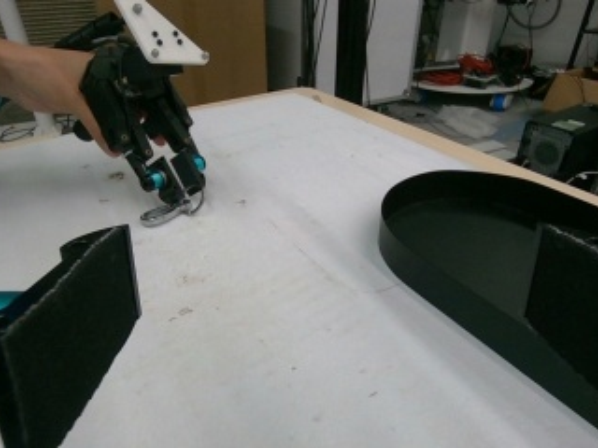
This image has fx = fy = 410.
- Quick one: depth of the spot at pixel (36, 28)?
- 2387 mm
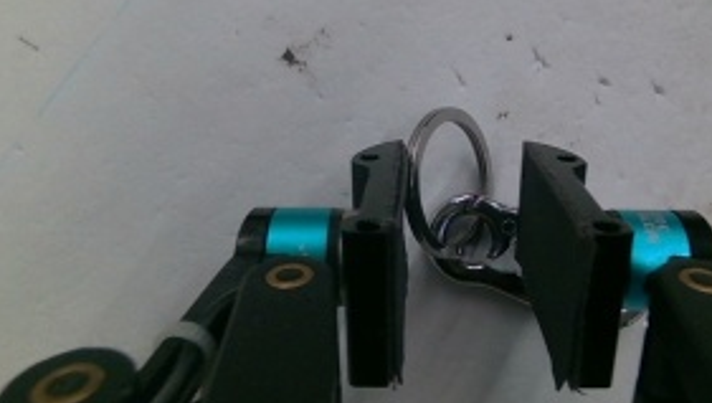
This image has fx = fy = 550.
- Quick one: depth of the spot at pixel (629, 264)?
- 68 mm
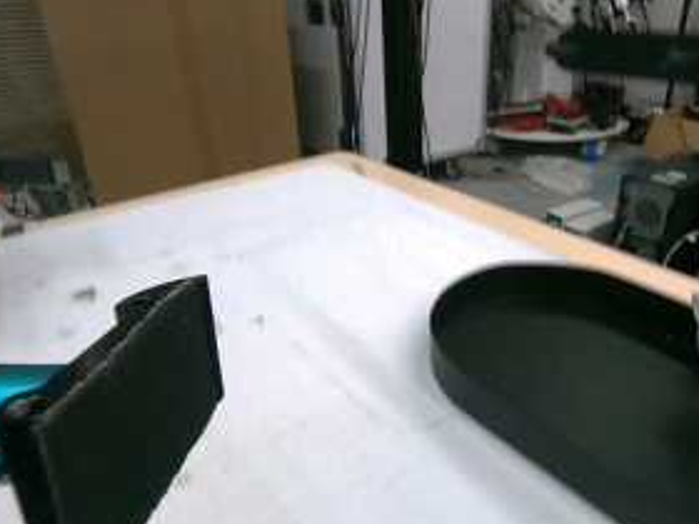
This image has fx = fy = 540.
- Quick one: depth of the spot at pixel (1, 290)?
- 486 mm
